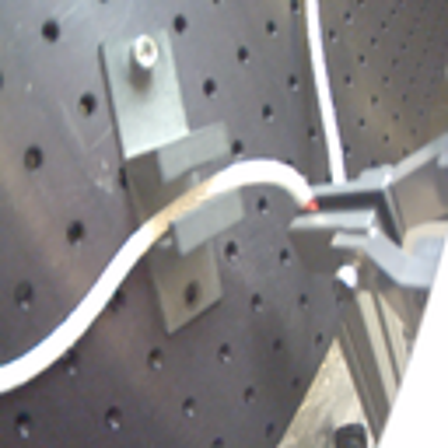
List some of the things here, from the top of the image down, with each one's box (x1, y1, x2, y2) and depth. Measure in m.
- gray metal bracket: [102, 32, 245, 332]; 0.112 m
- silver screw: [130, 35, 158, 74]; 0.132 m

